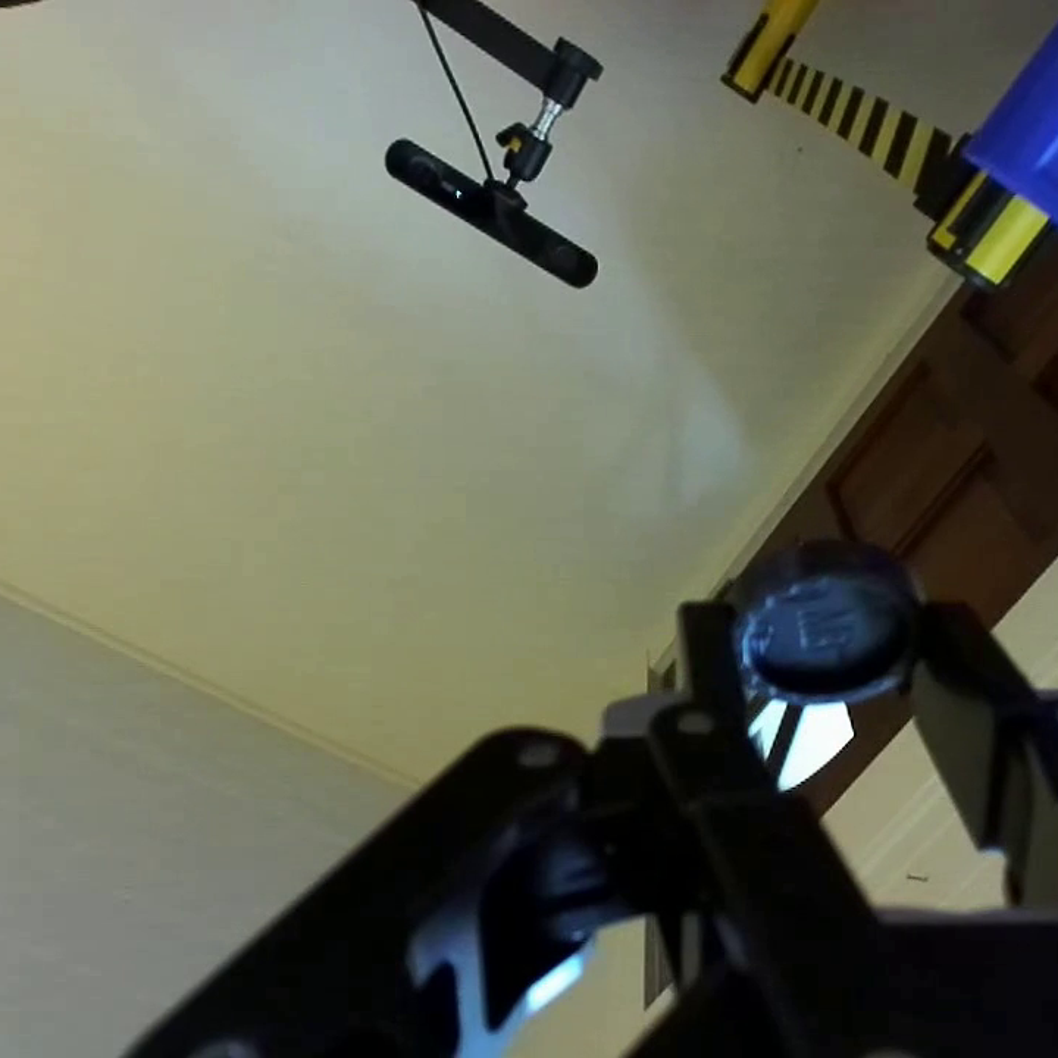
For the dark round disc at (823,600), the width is 2.8 cm.
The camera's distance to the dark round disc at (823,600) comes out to 16.1 cm.
